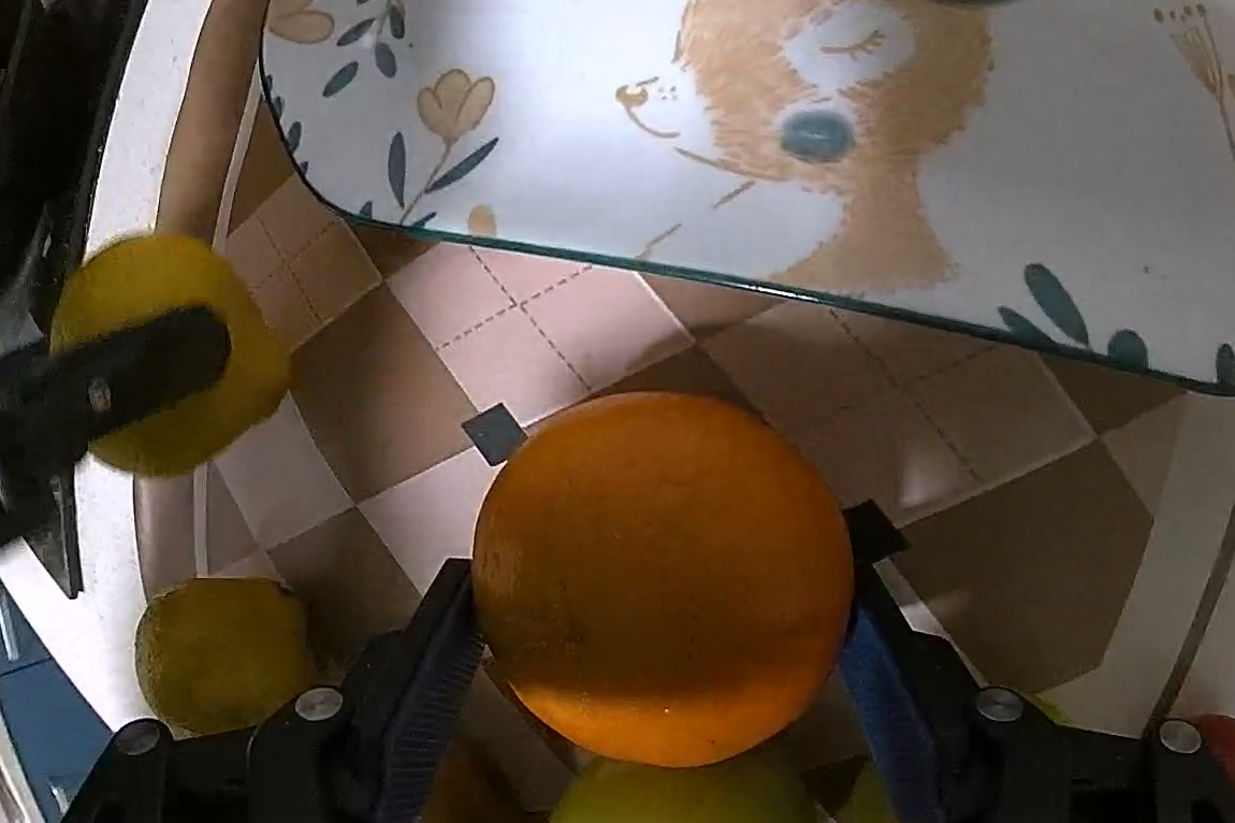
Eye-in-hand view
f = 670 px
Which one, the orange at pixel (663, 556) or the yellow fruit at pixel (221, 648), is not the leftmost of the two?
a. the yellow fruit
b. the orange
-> b.
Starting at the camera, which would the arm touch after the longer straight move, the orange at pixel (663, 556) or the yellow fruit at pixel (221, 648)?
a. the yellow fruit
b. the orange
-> a.
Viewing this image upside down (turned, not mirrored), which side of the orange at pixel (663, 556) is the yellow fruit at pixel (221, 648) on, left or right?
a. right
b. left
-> a.
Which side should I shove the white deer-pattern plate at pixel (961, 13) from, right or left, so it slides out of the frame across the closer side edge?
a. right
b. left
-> b.
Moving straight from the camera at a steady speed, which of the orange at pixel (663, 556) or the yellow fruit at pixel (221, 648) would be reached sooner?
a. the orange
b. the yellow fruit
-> a.
